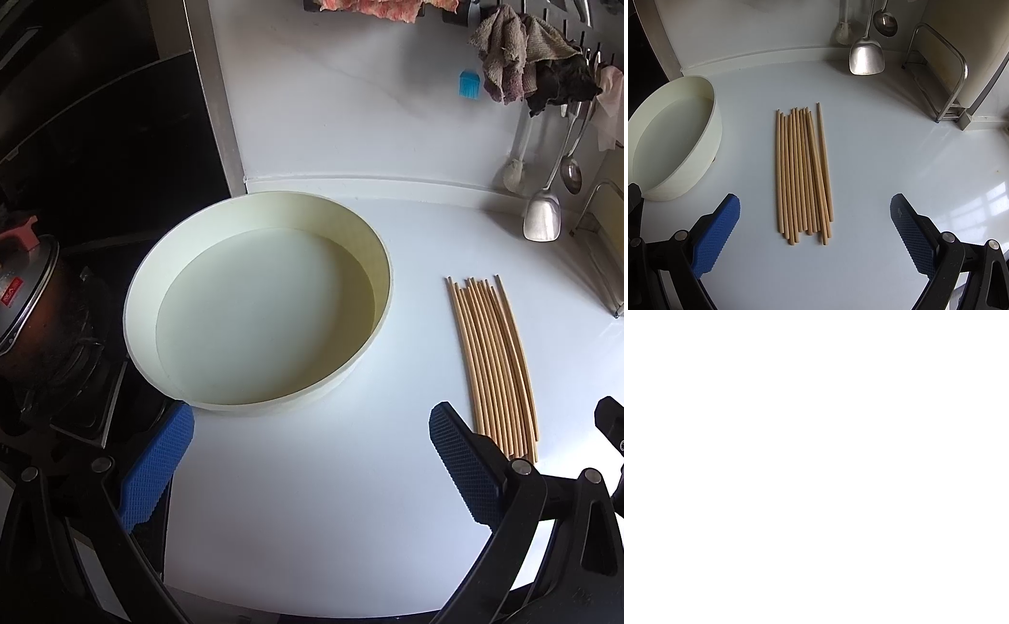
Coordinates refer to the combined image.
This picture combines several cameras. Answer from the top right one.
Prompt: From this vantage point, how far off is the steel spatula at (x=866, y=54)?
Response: 38.9 centimeters.

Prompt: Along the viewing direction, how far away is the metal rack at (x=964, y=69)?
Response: 25.2 centimeters.

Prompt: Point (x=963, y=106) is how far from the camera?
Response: 31.3 centimeters.

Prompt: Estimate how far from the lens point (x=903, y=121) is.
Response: 37.3 centimeters.

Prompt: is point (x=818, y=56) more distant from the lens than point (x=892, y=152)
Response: Yes.

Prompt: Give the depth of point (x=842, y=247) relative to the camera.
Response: 25.2 centimeters.

